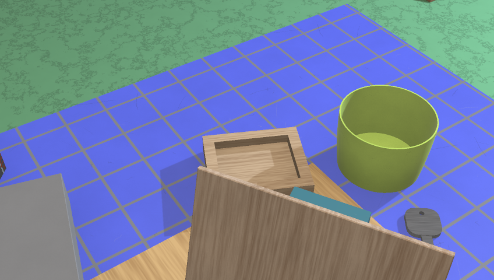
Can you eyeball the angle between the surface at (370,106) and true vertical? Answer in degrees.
3 deg.
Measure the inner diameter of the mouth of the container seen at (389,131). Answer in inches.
2.9 inches.
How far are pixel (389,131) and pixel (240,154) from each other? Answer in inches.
5.3 inches.
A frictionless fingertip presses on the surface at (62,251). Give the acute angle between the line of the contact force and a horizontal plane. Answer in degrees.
90 deg.
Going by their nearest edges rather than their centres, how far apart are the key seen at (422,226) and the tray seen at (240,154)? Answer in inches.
2.8 inches.
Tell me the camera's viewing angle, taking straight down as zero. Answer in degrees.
47 deg.
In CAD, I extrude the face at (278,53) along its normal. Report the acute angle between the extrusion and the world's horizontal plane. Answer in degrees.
90 deg.
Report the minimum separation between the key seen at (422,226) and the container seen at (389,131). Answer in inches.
0.8 inches.
